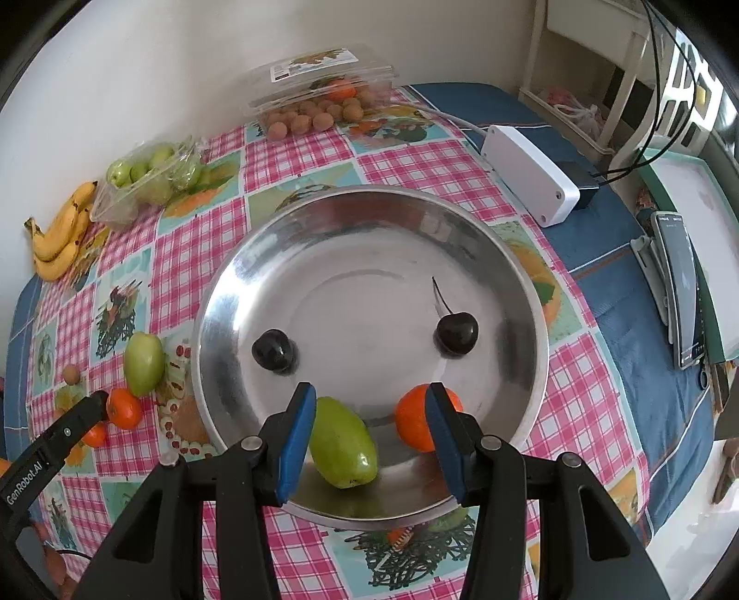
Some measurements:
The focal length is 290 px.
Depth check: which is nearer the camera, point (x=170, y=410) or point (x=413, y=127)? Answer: point (x=170, y=410)
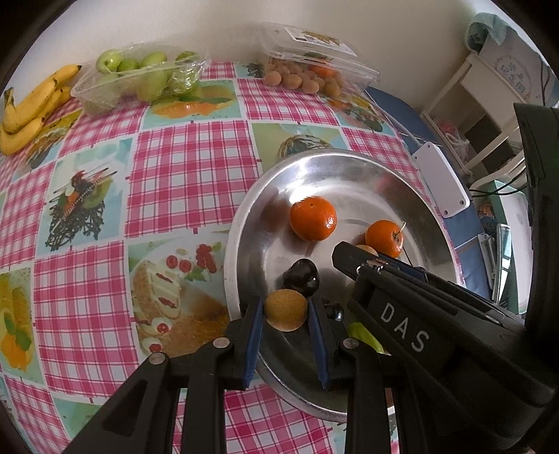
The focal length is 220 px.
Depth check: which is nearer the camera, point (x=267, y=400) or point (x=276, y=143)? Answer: point (x=267, y=400)
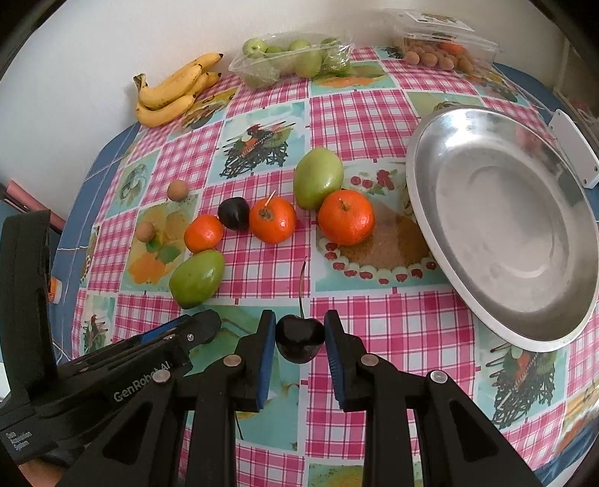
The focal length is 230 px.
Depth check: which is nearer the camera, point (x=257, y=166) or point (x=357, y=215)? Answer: point (x=357, y=215)
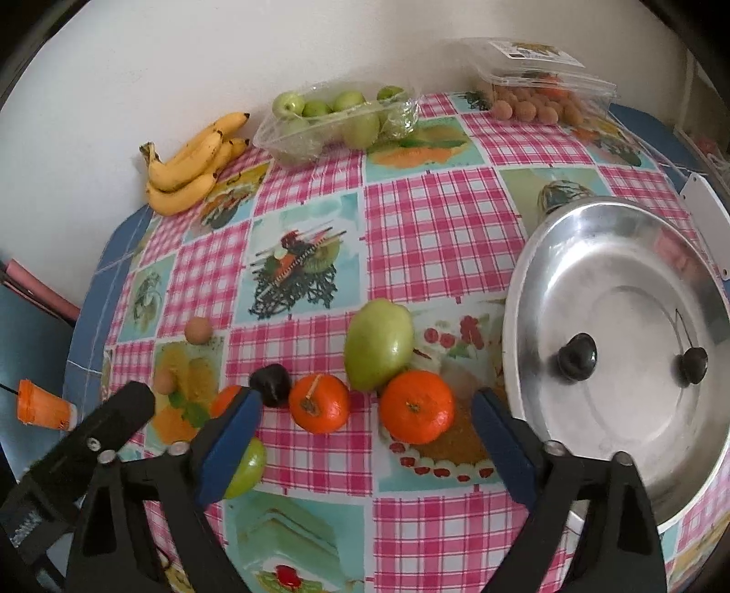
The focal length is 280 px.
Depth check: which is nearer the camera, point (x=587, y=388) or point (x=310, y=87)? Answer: point (x=587, y=388)
